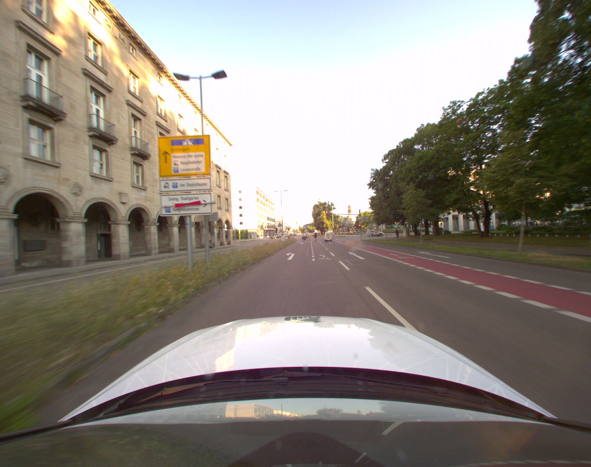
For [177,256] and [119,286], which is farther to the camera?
[177,256]

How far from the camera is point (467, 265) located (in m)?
9.94

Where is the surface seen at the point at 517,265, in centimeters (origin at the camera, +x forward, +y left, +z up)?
(947, -934, -142)

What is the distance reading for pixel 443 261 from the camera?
11.2m

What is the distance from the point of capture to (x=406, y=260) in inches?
466

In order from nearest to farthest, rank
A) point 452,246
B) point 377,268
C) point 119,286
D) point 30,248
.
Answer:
point 119,286 → point 377,268 → point 30,248 → point 452,246

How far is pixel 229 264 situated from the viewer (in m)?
9.44

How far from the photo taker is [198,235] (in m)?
38.2

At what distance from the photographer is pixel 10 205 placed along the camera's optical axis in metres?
11.7

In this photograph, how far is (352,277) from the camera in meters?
7.66

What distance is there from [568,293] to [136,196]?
86.6 feet

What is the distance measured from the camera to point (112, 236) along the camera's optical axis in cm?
1819

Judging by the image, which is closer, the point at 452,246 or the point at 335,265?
the point at 335,265

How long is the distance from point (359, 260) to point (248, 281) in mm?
6954

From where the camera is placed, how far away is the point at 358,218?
153 feet

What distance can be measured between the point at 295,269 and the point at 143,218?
19615mm

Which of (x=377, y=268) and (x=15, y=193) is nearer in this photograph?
(x=377, y=268)

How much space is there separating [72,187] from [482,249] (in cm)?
2821

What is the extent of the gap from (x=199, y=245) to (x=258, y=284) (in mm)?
35170

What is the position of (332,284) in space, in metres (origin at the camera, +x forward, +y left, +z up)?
(6.55, -0.97, -1.54)

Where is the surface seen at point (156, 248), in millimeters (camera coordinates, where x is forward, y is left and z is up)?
(22478, 14583, -1676)

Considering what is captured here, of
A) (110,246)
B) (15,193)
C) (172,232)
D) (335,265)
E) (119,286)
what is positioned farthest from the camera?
(172,232)

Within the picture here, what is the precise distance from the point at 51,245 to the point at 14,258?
224 inches
